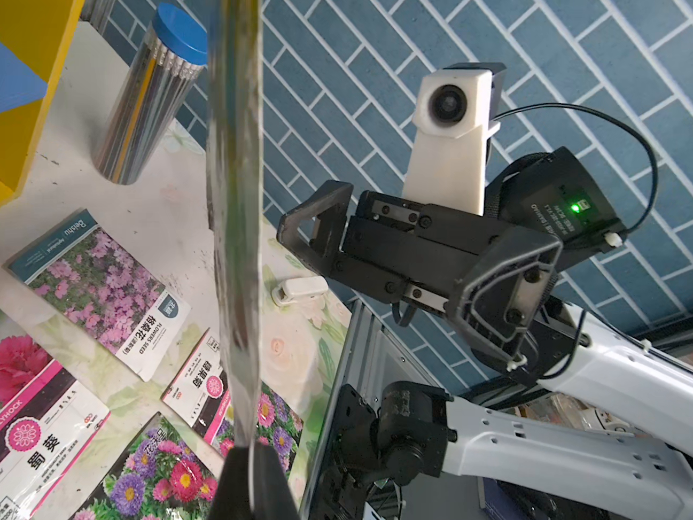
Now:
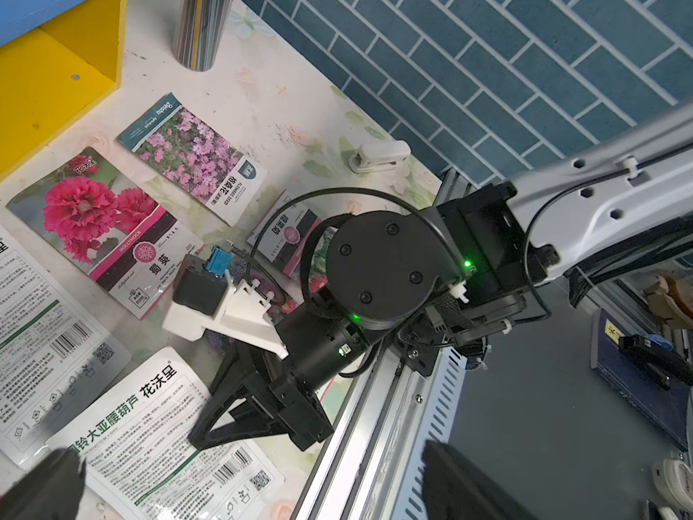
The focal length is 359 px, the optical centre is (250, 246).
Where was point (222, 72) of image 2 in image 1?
[146, 187]
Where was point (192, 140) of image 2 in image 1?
[106, 270]
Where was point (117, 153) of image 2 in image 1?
[4, 284]
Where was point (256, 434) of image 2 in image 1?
out of view
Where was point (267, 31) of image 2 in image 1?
[195, 148]
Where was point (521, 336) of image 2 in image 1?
[426, 483]
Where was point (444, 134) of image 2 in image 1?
hidden
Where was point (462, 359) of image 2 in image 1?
out of view
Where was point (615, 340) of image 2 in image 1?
hidden
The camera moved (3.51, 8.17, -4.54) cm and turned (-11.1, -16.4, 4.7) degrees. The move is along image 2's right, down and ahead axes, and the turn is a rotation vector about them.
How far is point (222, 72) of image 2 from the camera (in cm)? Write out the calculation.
Same point in image 1: (146, 187)
Lens distortion: small, but non-square pixels can throw off triangulation
Depth ≈ 55.9 cm
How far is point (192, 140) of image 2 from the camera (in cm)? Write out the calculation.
Same point in image 1: (106, 270)
Lens distortion: small, but non-square pixels can throw off triangulation
Depth ≈ 47.3 cm
